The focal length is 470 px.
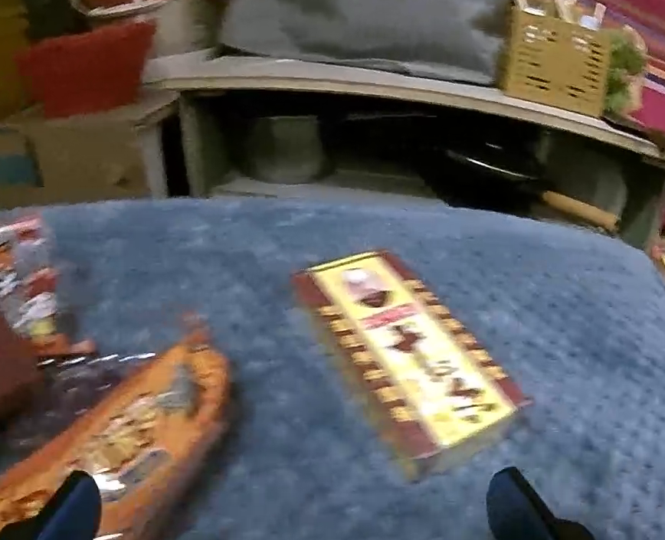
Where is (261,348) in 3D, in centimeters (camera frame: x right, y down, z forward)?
(-3.5, 3.8, 22.8)

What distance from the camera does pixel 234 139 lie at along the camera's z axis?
30.76 inches

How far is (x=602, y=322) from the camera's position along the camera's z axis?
9.96 inches

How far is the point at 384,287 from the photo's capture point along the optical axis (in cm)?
23.8

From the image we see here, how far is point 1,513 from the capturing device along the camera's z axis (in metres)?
0.12

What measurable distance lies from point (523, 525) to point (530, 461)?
0.348ft

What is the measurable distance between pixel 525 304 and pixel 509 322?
0.02 meters

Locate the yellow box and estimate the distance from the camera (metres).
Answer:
[413,360], 0.199 metres

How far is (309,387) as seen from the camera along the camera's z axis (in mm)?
210

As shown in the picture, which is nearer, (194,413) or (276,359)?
(194,413)

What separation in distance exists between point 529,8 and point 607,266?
485mm

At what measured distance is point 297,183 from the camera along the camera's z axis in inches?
31.19

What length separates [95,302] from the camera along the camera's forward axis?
0.24 meters

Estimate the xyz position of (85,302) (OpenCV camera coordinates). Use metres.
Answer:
(-0.140, 0.016, 0.244)

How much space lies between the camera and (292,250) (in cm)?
29.1

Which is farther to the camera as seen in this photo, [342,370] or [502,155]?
[502,155]

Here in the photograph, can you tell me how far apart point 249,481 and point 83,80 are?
0.65 meters
